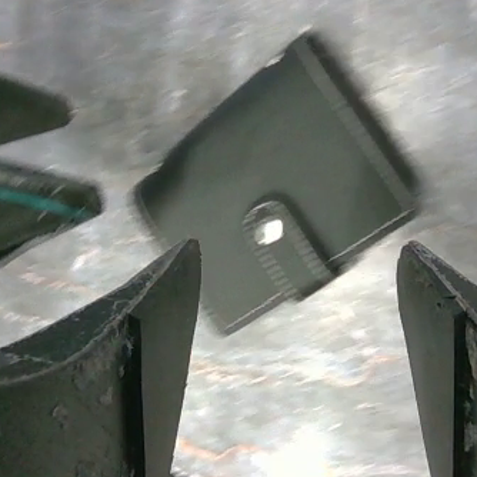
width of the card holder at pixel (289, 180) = 9 centimeters
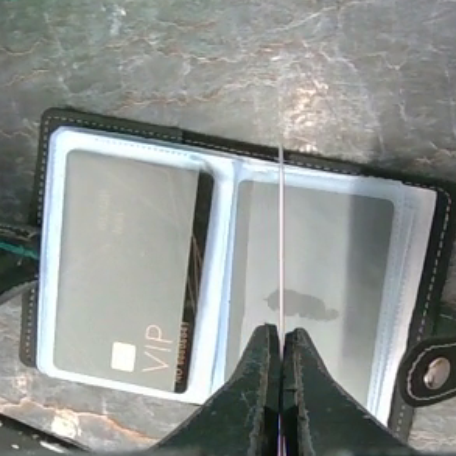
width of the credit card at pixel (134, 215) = 5 centimeters
